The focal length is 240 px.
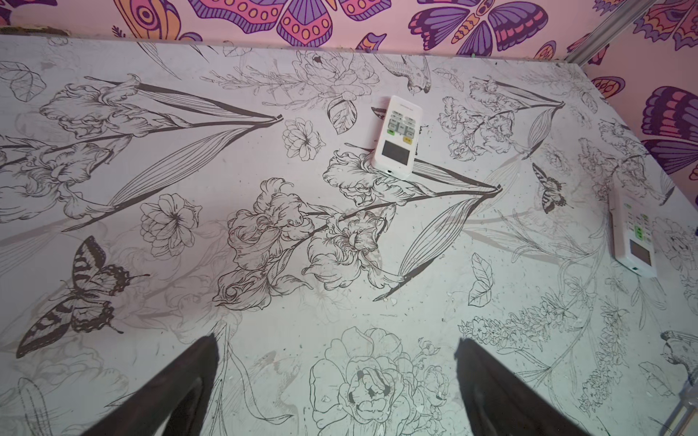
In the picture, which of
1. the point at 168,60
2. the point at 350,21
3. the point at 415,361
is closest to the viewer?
the point at 415,361

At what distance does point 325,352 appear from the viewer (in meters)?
0.23

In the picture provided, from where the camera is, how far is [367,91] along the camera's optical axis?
395 millimetres

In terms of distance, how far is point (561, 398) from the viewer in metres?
0.27

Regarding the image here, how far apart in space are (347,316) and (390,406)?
0.08 m

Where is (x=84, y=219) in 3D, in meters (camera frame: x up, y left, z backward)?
(-0.006, 0.235, -0.231)

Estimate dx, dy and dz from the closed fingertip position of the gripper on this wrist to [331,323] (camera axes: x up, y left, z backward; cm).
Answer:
(-5.2, 0.3, -15.0)

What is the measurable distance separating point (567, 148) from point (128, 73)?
2.351ft

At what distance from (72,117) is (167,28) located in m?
0.18

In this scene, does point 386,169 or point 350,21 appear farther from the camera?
point 350,21

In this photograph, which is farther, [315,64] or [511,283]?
[315,64]

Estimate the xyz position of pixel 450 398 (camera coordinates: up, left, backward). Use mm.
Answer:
(-171, -115, -243)

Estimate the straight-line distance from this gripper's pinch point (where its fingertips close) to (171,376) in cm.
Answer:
5.2

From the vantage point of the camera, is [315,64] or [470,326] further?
[315,64]

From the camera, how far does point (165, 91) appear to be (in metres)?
0.31

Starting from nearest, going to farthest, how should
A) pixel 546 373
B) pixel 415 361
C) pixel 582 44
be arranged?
pixel 415 361 < pixel 546 373 < pixel 582 44

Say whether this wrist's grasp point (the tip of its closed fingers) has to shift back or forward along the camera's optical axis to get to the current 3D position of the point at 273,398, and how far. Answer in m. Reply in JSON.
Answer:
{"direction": "forward", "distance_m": 0.116}

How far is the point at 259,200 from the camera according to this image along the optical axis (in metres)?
0.28

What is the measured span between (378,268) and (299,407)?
0.14 m

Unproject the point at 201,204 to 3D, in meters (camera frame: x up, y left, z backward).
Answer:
(0.008, 0.142, -0.262)

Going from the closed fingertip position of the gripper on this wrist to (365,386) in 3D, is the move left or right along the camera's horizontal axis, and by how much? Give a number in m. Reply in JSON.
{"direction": "right", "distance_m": 0.030}

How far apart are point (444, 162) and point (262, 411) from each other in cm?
36.1

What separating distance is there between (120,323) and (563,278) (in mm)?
511

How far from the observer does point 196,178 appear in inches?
10.69

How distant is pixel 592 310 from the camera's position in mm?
326

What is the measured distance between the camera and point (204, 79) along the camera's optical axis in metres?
0.33

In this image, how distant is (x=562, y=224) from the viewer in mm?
378
